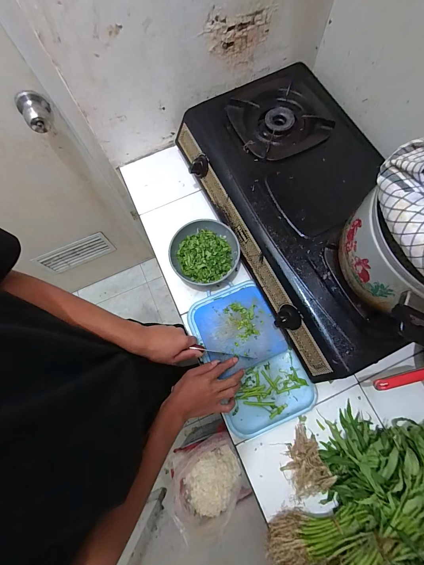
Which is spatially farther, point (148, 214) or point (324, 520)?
point (148, 214)

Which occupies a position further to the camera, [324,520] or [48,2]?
[324,520]

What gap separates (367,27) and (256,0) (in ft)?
0.866

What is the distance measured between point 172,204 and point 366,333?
553mm

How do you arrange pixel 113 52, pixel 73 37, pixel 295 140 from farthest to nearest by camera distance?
pixel 295 140 → pixel 113 52 → pixel 73 37

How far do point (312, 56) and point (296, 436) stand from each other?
3.124 ft

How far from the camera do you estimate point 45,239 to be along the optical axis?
0.998m

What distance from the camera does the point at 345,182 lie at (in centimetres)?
55.8

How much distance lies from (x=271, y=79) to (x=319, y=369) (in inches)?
27.92

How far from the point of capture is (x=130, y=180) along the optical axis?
2.383ft

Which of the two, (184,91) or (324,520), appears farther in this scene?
(184,91)

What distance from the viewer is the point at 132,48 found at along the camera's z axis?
1.671ft

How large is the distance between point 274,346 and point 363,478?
0.265 metres

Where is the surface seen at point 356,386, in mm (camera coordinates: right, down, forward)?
(313, 226, 558)

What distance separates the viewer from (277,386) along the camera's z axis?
0.561m

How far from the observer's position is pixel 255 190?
56.7 centimetres

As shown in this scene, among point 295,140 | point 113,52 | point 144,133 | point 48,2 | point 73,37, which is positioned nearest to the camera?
point 48,2

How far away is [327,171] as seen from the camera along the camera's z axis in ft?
1.870

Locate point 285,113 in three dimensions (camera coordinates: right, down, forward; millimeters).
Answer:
(177, -409, 623)

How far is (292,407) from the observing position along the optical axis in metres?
0.541

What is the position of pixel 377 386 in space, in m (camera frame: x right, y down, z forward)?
(0.301, 0.189, 0.469)

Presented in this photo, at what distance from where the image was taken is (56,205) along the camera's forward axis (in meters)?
0.864

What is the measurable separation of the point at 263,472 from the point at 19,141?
0.947m
